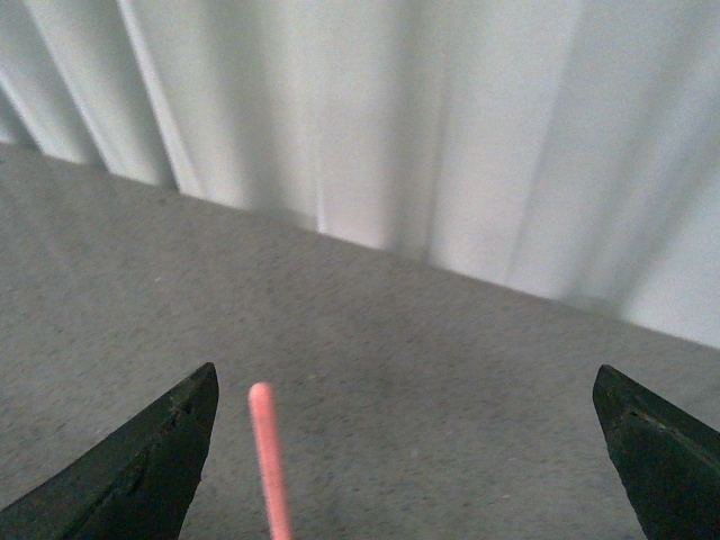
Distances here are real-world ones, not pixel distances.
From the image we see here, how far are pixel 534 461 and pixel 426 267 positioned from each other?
225mm

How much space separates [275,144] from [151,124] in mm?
160

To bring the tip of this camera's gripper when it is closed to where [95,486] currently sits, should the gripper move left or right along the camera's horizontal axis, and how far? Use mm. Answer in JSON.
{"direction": "left", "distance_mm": 46}

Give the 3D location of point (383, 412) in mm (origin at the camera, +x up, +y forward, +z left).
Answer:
(-113, 371, -18)

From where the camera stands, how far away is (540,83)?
31.5cm

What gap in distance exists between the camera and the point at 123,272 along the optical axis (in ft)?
1.619

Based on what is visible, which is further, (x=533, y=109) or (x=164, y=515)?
(x=533, y=109)

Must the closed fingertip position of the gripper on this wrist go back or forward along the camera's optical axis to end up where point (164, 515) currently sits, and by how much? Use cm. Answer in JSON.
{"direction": "back", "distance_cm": 2.2}

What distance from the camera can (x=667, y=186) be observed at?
1.218 ft

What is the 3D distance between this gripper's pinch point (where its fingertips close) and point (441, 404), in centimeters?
29.3

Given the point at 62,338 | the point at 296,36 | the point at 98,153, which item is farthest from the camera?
the point at 98,153

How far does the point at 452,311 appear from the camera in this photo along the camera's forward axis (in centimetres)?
44.7

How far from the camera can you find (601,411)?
9.7 cm

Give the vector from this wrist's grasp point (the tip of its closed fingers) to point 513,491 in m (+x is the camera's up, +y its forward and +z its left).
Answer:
(-0.134, 0.223, -0.103)

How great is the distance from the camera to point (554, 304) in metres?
0.450

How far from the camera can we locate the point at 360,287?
0.474m

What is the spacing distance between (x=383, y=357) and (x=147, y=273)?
0.913 ft

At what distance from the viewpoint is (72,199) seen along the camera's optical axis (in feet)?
1.945

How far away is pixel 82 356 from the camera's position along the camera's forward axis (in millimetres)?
415

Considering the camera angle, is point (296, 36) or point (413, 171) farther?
point (413, 171)

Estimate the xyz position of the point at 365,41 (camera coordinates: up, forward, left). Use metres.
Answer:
(0.191, 0.362, -0.003)

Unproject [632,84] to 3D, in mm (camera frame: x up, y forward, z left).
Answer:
(133, 308, -189)

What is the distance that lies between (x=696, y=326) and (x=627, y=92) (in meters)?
0.234

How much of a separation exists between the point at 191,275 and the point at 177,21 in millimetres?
252

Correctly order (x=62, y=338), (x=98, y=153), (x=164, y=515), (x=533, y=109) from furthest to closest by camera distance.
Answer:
(x=98, y=153), (x=62, y=338), (x=533, y=109), (x=164, y=515)

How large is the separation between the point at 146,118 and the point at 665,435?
60.5cm
